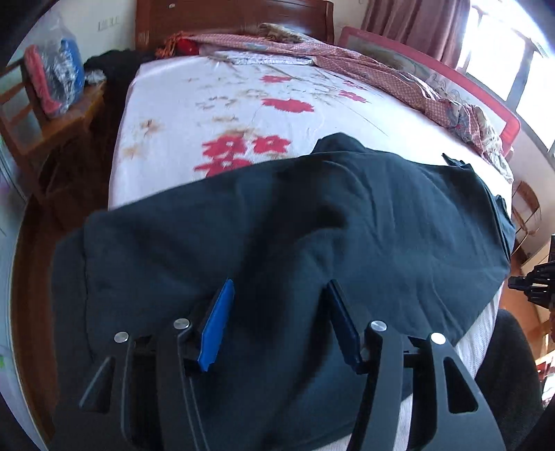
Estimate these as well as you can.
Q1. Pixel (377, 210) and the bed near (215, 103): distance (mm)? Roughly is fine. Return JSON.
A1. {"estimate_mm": 322}

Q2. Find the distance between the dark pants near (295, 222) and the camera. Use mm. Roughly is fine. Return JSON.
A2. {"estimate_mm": 151}

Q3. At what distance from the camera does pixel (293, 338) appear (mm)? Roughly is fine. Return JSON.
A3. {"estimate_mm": 101}

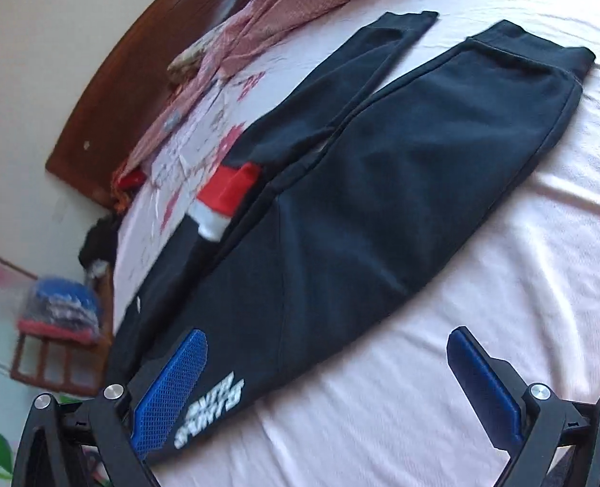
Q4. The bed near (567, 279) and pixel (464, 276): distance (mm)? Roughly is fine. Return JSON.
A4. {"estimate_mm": 64}

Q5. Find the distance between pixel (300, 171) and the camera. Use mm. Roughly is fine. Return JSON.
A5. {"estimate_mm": 285}

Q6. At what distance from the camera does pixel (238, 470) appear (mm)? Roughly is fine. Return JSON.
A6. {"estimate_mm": 207}

